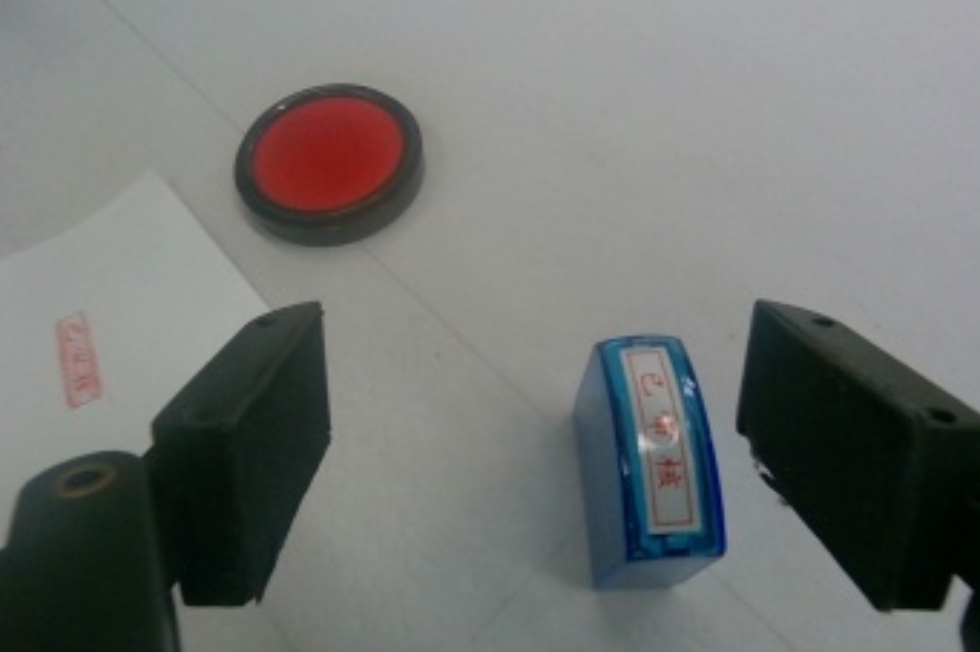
When adding a border on one side to centre the paper at pixel (30, 369), which side gets the border, left or right?

left

To centre the red disc at pixel (329, 147) in a zoomed-in view, which direction should the image itself be dragged, right or left?

right

Does the right half of the photo contain less or more of the paper at pixel (30, 369) than the left half?

less

